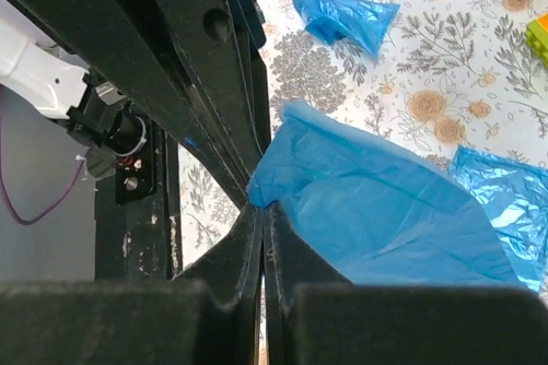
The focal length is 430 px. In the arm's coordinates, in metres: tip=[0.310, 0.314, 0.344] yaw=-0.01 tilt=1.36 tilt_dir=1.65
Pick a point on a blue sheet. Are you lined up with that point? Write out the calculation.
Blue sheet: pixel (337, 173)
Going straight down, the gripper lands at: (401, 313)
Error right in the picture ≈ 0.022 m, after correcting for the viewing angle (in raw pixels, the point is left of the landing spot)
Error up in the picture ≈ 0.016 m
Picture right, in the arm's axes = (cos(yaw), sin(yaw)) = (cos(-0.01), sin(-0.01)) = (1.000, -0.010)
Picture up, in the arm's axes = (-sin(yaw), cos(yaw)) = (0.010, 1.000)
Move = error right × picture right + error up × picture up = 0.022 × (1.000, -0.010) + 0.016 × (0.010, 1.000) = (0.022, 0.016) m
New position = tip + move = (0.310, 0.314) + (0.022, 0.016) = (0.332, 0.330) m
Length of the move = √(0.022² + 0.016²) = 0.027 m
Lined up (within 0.02 m)? 0.027 ≥ 0.02, so no
